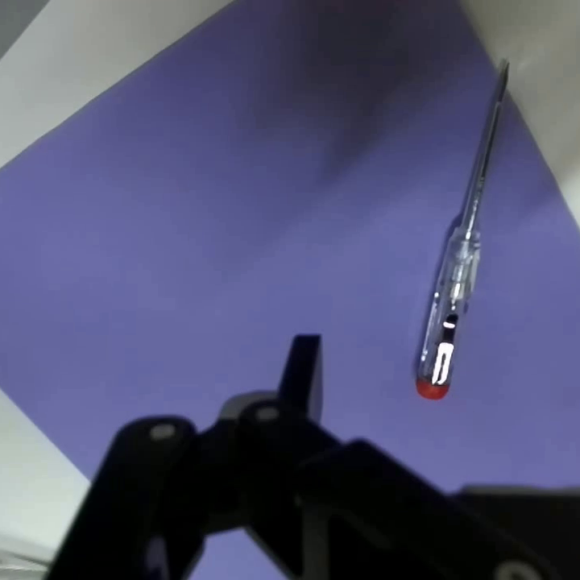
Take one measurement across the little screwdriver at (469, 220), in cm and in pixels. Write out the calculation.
Real span ~ 14.0 cm
Edge pixels: (425, 398), (508, 67)
Apparent span = sqrt((508 - 425)**2 + (398 - 67)**2) = 341 px
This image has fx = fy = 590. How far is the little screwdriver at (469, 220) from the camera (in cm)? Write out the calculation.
Depth = focal length * real span / apparent span = 590 * 14.0 / 341 = 24.2 cm
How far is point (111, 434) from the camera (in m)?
0.283
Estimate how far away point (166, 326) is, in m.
0.264
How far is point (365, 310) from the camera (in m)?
0.263
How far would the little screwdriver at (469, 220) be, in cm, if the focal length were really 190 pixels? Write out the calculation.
Depth = focal length * real span / apparent span = 190 * 14.0 / 341 = 7.8 cm
